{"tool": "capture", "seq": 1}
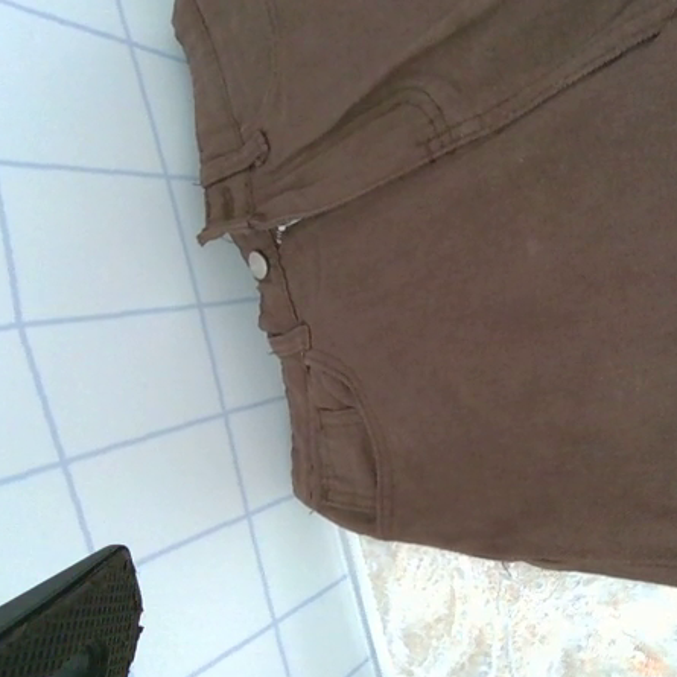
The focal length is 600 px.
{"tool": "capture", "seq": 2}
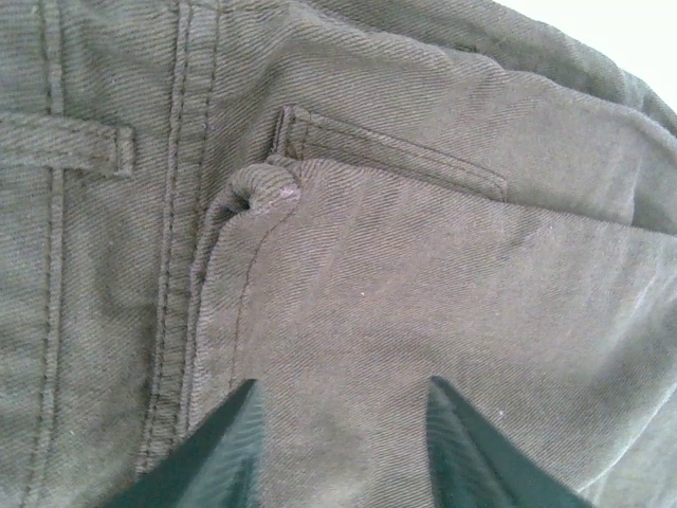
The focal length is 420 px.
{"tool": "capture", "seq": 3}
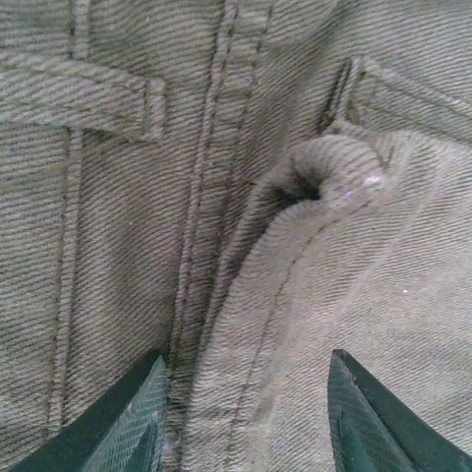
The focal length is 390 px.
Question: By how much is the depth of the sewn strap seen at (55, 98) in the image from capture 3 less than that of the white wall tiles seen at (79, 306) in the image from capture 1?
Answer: 24.4 centimeters

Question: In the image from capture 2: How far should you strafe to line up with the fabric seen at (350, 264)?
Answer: right: 0.3 centimeters

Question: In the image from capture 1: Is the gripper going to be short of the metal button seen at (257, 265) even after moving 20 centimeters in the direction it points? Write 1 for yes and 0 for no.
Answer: 1

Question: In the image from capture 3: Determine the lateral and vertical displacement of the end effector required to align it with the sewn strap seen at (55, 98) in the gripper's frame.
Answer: left: 3.8 centimeters, up: 6.3 centimeters

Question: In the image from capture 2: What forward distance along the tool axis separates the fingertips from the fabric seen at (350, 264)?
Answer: 7.3 centimeters

